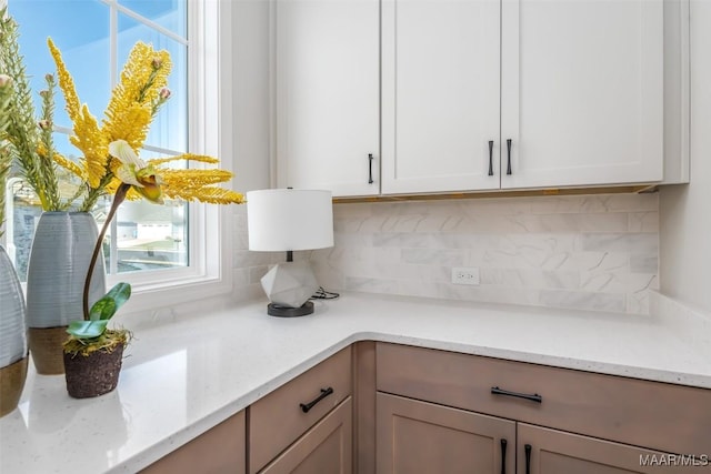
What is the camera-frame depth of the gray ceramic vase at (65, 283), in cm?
78.4
